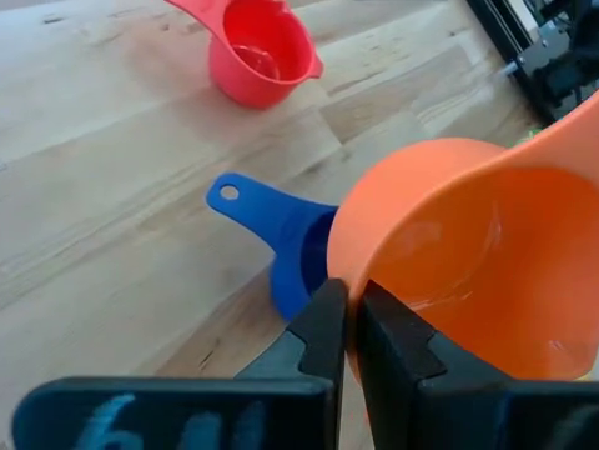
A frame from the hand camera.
what is distance of point (206,96) to the camera
Measure in inches. Reply in plain English.

Its depth is about 12.0 inches.

How far does the camera sit from point (449,218) in inches? Reply in plain English.

Around 5.3 inches.

Range to point (370,286) in inches? Reply in plain English.

3.9 inches or so.

Which of the two, point (351,398) or point (23,305), is further from the camera? Reply in plain English.

Point (351,398) is the more distant one.

What is the depth value of point (575,178) in inches? Reply in plain English.

The depth is 3.8 inches.

At what distance from the camera does point (558,269) appear in inches? Reply in plain English.

About 4.8 inches.

